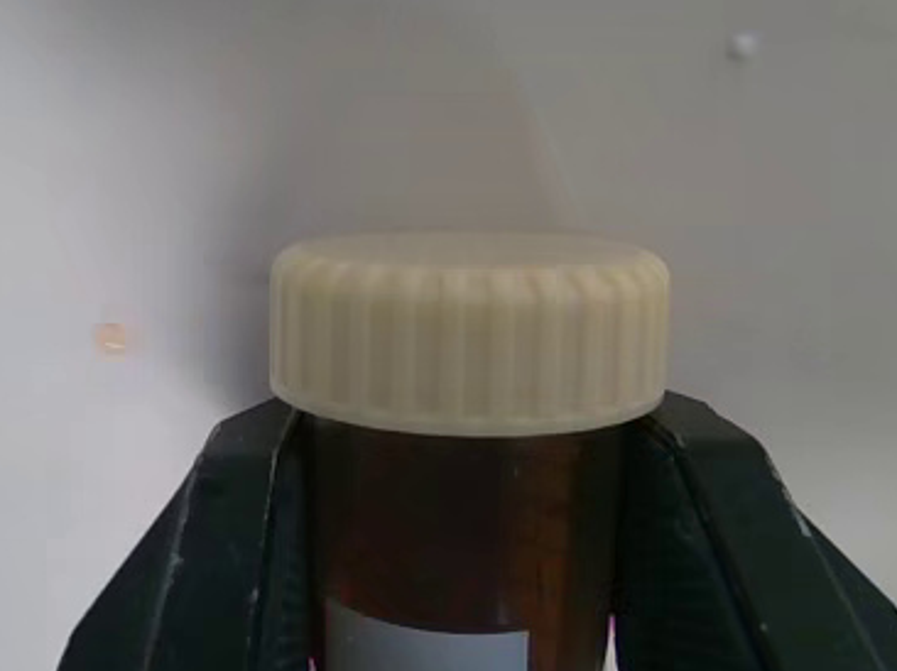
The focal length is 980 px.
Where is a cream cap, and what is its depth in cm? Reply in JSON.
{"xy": [405, 331], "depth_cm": 7.3}
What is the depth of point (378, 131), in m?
0.093
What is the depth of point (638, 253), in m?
0.083
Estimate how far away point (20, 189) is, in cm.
9.8
